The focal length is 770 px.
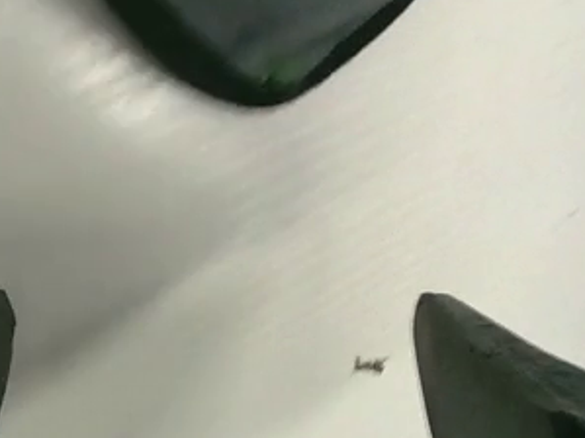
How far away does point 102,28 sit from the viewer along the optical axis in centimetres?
14.4

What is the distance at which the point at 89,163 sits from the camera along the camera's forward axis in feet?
0.496

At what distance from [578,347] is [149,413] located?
16.3 centimetres

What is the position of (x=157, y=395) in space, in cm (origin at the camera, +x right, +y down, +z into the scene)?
(-3.2, 4.2, 17.9)

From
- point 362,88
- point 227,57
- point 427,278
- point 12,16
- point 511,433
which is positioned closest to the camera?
point 511,433

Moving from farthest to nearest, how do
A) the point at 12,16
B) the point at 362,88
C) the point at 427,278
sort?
the point at 427,278, the point at 362,88, the point at 12,16

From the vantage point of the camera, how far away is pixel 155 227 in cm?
16.5

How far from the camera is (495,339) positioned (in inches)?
4.56

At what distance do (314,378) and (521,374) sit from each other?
0.110 metres

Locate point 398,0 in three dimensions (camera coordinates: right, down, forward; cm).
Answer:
(2.4, -5.1, 18.0)

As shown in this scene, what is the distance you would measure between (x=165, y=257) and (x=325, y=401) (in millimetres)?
70

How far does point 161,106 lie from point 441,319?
7.0cm

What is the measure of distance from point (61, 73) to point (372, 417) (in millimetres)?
136

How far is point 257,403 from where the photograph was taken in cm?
19.7

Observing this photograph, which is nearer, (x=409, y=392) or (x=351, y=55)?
(x=351, y=55)

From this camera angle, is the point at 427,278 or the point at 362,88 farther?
the point at 427,278

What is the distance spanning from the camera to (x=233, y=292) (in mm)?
182

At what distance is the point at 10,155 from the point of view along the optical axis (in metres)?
0.142

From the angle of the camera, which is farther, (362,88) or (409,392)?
(409,392)

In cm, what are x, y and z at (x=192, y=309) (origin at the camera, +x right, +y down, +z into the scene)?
(-2.3, 2.1, 17.7)

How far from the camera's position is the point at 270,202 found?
0.589 feet

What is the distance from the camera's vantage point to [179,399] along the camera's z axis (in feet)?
0.600

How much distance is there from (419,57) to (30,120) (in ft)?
0.317
